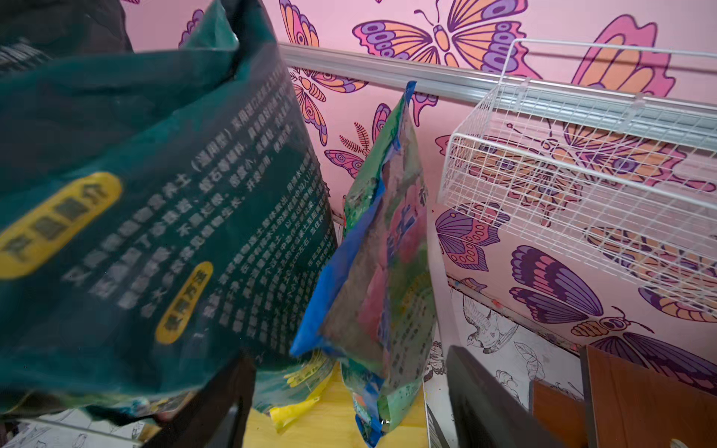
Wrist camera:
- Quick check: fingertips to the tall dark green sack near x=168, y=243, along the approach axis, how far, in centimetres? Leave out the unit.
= 1.5
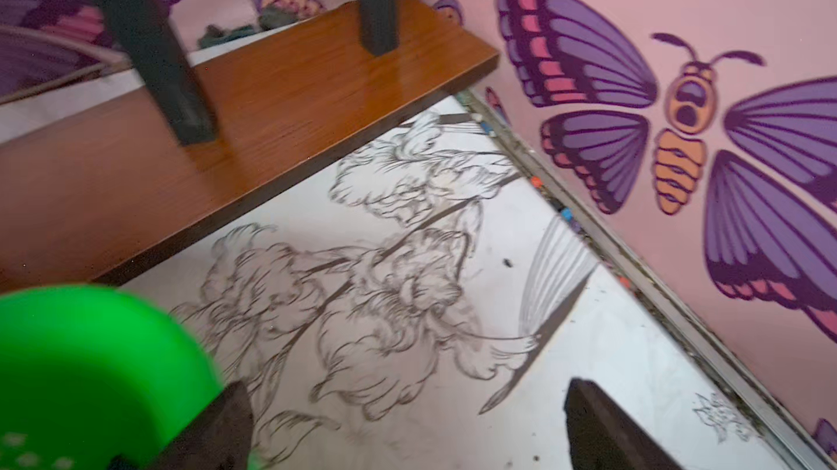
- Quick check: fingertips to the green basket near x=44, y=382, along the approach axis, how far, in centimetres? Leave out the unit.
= 2.0
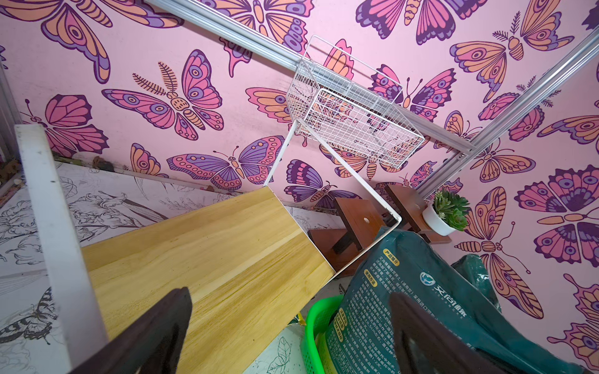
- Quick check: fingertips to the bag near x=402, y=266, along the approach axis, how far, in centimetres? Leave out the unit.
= 15.3
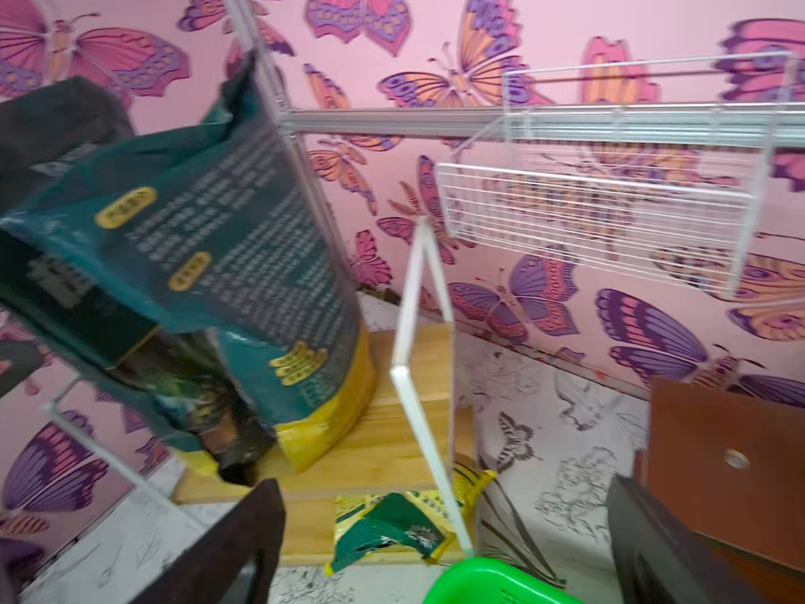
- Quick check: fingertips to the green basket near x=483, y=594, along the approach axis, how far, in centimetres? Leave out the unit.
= 15.5
